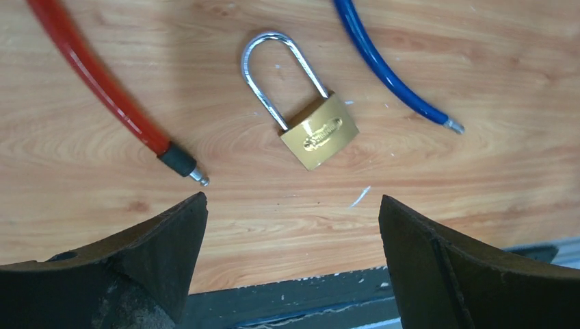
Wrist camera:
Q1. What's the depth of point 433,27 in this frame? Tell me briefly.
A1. Around 24.3 cm.

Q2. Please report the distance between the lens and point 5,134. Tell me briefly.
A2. 19.5 cm from the camera.

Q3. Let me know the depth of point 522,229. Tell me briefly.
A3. Point 522,229 sits about 43.5 cm away.

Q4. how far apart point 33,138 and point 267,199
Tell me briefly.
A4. About 18.0 cm apart.

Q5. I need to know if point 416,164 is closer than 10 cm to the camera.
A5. No

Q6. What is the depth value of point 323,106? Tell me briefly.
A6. Close to 24.1 cm.

